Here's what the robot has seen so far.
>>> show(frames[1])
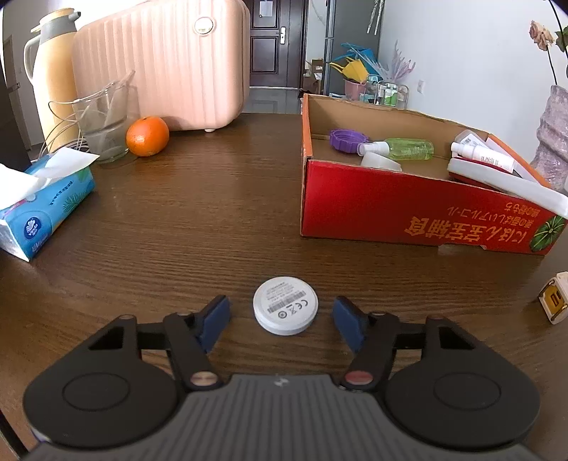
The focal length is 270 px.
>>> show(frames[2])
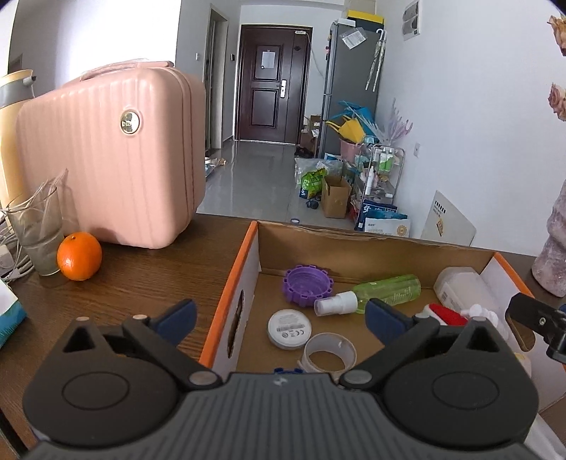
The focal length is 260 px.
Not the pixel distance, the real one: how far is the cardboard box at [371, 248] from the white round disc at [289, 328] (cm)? 13.1 cm.
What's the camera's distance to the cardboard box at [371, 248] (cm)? 28.9 cm.
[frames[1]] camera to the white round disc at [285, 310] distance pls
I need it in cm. 15.7 cm.
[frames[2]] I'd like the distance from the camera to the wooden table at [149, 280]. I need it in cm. 28.6 cm.
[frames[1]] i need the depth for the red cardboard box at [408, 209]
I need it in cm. 18.7 cm.
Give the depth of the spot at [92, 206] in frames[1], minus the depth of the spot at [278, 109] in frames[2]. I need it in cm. -387.9 cm.
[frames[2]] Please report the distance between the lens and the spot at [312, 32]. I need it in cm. 332.7 cm.
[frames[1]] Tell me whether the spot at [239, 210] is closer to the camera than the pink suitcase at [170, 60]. Yes.
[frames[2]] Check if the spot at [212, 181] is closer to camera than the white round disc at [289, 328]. No.
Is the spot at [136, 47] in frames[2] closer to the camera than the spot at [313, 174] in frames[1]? No.
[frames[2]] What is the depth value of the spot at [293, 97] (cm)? 399.7 cm.
